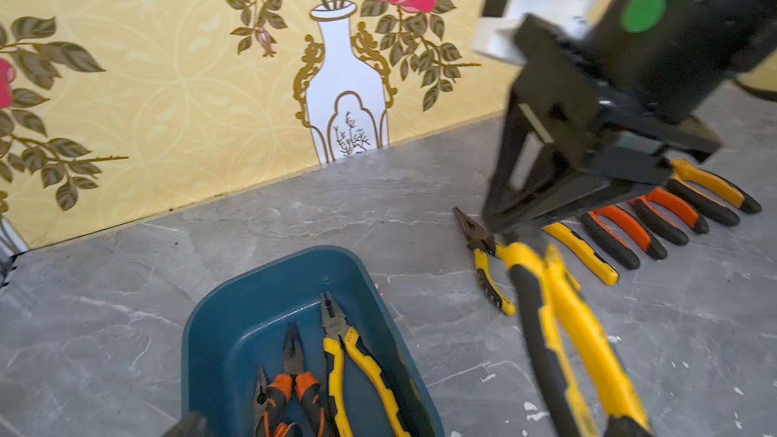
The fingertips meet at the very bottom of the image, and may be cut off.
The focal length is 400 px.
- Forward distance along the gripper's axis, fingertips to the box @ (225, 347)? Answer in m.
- Around 0.229 metres.
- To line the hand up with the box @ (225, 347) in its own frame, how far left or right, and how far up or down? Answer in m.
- Left 0.169 metres; down 0.200 metres.
